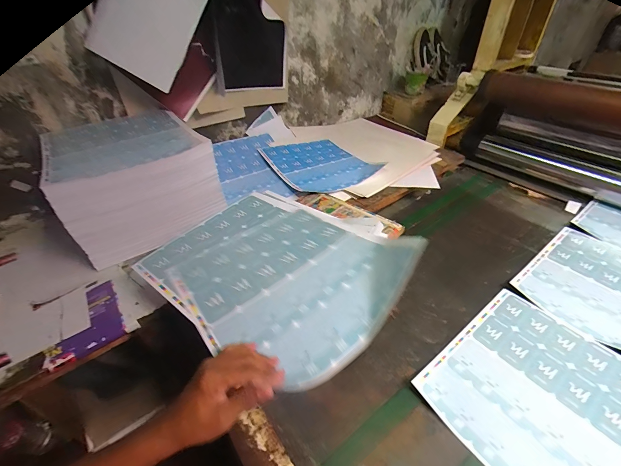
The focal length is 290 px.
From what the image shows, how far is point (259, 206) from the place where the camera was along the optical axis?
0.78m

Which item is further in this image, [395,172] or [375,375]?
[395,172]

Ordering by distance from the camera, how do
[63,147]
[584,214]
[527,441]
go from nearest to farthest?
[527,441] → [63,147] → [584,214]

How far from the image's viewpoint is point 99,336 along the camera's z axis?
0.60 m

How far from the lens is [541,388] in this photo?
0.57 metres

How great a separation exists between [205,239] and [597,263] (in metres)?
1.06

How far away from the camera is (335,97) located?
1362 mm

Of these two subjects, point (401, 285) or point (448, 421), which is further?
point (448, 421)

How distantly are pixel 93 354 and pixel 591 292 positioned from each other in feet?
3.94

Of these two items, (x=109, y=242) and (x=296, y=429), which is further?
(x=109, y=242)

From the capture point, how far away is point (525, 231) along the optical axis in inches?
35.83

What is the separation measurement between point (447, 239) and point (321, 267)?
1.616ft

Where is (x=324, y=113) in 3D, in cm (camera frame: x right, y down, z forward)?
(6.9, -57.3, 138.4)

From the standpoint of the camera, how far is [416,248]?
17.67 inches

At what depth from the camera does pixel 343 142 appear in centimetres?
133.8

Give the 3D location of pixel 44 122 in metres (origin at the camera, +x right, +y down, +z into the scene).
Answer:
(-0.916, -0.379, 0.996)

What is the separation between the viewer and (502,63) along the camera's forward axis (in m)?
1.23

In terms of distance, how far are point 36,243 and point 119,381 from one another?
584 mm

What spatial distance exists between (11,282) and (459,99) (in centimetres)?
159.7

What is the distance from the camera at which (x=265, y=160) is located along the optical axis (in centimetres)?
111.4

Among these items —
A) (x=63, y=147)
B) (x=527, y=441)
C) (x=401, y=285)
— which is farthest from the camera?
(x=63, y=147)

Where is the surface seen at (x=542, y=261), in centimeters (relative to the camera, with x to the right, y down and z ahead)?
(65.7, 8.0, 81.9)

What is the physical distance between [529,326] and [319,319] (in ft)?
1.76
